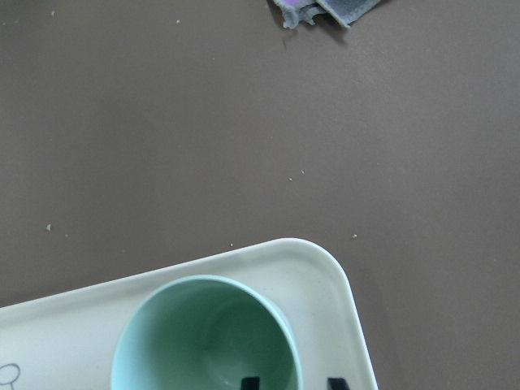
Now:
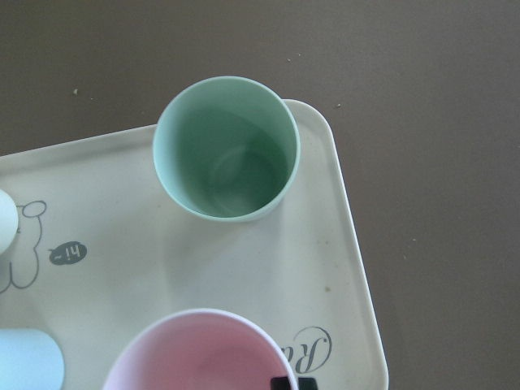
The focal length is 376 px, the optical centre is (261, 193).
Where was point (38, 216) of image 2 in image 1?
[11, 383]
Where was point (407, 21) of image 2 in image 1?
[434, 121]
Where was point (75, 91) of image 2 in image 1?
[48, 227]
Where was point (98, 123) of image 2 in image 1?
[74, 266]
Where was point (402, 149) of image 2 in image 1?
[440, 294]
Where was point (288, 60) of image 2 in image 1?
[289, 179]
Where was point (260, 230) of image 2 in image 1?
out of view
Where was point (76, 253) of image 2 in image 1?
out of view
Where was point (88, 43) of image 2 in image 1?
[61, 168]
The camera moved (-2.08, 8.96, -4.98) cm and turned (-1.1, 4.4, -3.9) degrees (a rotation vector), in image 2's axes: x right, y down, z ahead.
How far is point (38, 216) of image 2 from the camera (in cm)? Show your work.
In image 1: (11, 383)
Lens distortion: small
Without the rotation = (11, 383) rotated by (1.1, -4.4, 3.9) degrees = (-43, 365)
Parallax in y = 365 - 216 = 149 px
Pixels from centre = 365 - 193 = 172 px
Depth = (focal length × move down - pixels from centre × move ahead) / parallax = (376 × 8.96 - 172 × (-4.98)) / 149 = (3368.96 - (-856.56)) / 149 = 4225.52 / 149 = 28.4 cm
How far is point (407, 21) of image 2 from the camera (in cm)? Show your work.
In image 1: (434, 121)
Lens distortion: small
Without the rotation = (434, 121) rotated by (1.1, -4.4, 3.9) degrees = (405, 127)
Parallax in y = 127 - 21 = 106 px
Pixels from centre = 127 - 193 = -66 px
Depth = (focal length × move down - pixels from centre × move ahead) / parallax = (376 × 8.96 - (-66) × (-4.98)) / 106 = (3368.96 - 328.68) / 106 = 3040.28 / 106 = 28.7 cm
